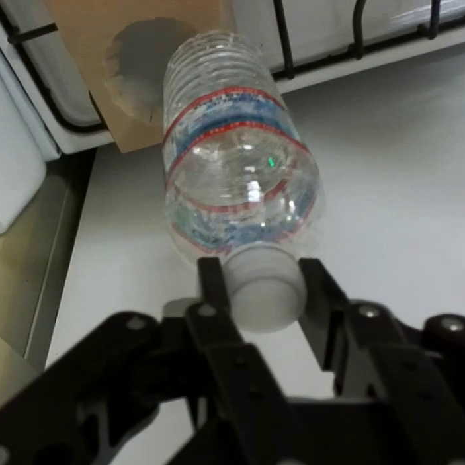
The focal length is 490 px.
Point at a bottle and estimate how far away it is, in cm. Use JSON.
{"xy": [243, 180], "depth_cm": 18.9}
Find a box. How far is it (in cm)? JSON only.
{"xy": [122, 34], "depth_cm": 32.6}
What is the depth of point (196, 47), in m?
0.271
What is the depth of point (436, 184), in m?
0.408
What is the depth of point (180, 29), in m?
0.327
